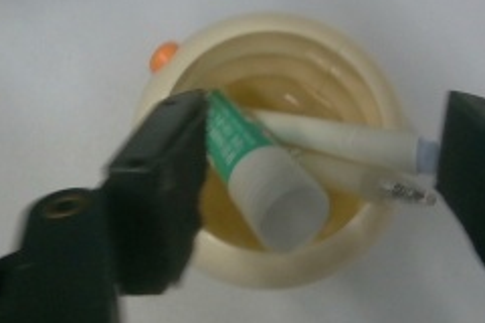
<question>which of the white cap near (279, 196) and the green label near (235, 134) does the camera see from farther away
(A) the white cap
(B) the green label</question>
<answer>B</answer>
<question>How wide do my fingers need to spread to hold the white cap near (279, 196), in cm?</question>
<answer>2.3cm.</answer>
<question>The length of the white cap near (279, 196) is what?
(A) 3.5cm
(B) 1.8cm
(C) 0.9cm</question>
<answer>A</answer>
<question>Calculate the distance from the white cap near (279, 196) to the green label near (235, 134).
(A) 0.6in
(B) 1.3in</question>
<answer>B</answer>
